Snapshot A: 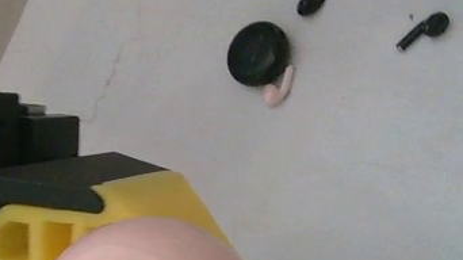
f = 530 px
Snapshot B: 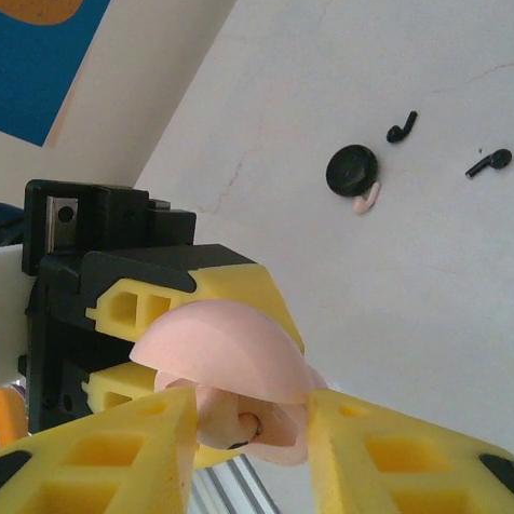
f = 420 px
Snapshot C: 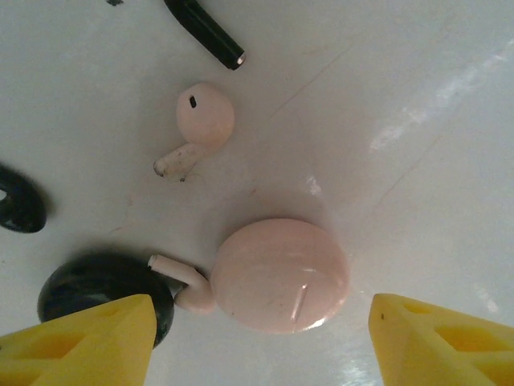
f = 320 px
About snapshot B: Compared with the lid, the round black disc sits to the right in the photo.
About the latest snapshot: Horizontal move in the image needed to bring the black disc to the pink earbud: right.
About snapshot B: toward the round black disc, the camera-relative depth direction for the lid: farther
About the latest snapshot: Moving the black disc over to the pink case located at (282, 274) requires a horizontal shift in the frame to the right.
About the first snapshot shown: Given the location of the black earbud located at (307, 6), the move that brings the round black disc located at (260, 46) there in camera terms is 32 mm right, 27 mm up and 9 mm back.
